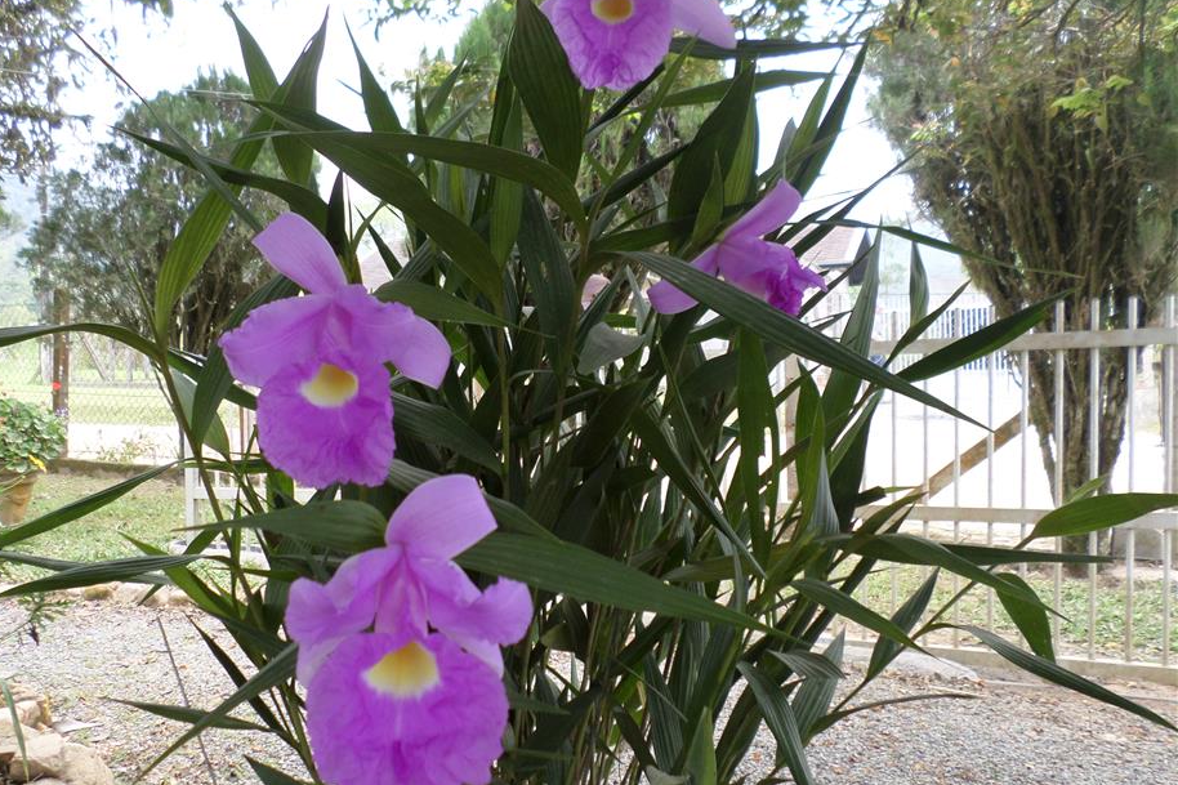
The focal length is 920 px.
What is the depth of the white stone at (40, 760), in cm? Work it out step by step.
Edge pixels: (9, 761), (62, 760)
True span ~ 10.3 cm
Apparent span = sqrt((62 - 9)**2 + (761 - 760)**2) = 53 px
Depth = focal length * true span / apparent span = 920 * 10.3 / 53 = 178.8 cm
